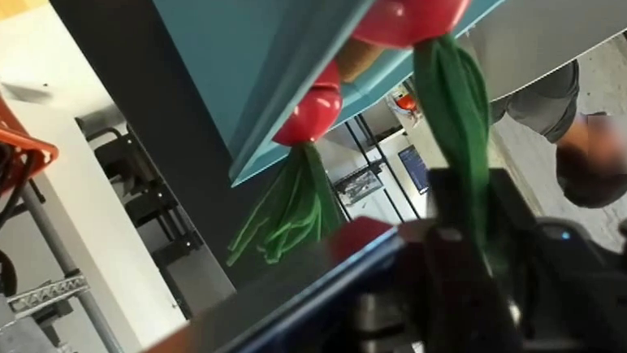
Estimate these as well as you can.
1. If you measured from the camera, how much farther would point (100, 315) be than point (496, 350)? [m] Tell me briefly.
Depth difference is 1.19 meters.
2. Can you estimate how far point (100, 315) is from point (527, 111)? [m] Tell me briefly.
That's roughly 1.11 meters.
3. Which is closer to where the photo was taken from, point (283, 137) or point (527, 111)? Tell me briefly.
Point (283, 137), by the look of it.
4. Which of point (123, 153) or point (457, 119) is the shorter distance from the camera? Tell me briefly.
Point (457, 119) is closer to the camera.
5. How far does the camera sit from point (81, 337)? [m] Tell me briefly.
Its depth is about 1.26 meters.
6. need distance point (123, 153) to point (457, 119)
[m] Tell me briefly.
Just about 2.93 meters.
